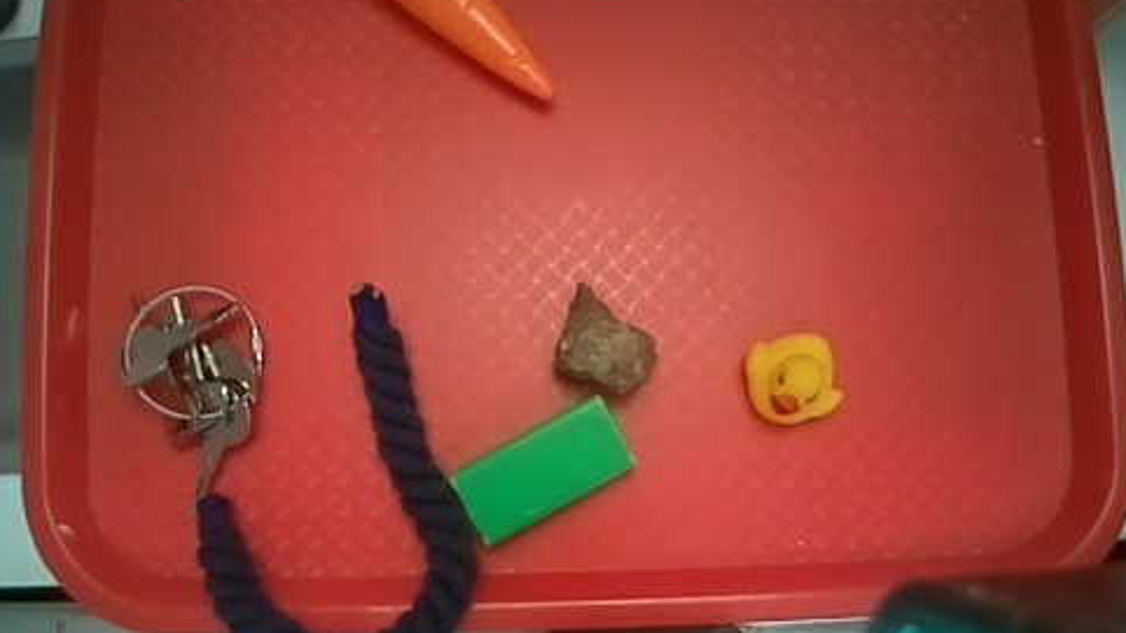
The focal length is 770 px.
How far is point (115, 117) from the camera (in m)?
0.296
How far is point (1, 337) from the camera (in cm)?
30.1
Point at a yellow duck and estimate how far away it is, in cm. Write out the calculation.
Position in the image: (793, 379)
Opposite edges: (780, 336), (801, 423)
Size in the image = sqrt((801 - 780)**2 + (423 - 336)**2) = 89 px
Physical size ~ 3.4 cm
Distance from the camera = focal length * physical size / size in the image = 770 * 3.4 / 89 = 29.4 cm
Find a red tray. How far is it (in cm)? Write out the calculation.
Position in the image: (1047, 204)
Opposite edges: (31, 244), (1117, 244)
Size in the image = 1117 - 31 = 1086 px
Physical size ~ 41.9 cm
Distance from the camera = focal length * physical size / size in the image = 770 * 41.9 / 1086 = 29.7 cm
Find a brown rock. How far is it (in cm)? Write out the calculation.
Position in the image: (606, 344)
Opposite edges: (563, 328), (657, 363)
Size in the image = sqrt((657 - 563)**2 + (363 - 328)**2) = 100 px
Physical size ~ 3.7 cm
Distance from the camera = focal length * physical size / size in the image = 770 * 3.7 / 100 = 28.5 cm
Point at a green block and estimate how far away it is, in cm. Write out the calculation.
Position in the image: (545, 472)
Opposite edges: (469, 513), (620, 429)
Size in the image = sqrt((620 - 469)**2 + (513 - 429)**2) = 173 px
Physical size ~ 6.3 cm
Distance from the camera = focal length * physical size / size in the image = 770 * 6.3 / 173 = 28.0 cm
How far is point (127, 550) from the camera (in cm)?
28.9
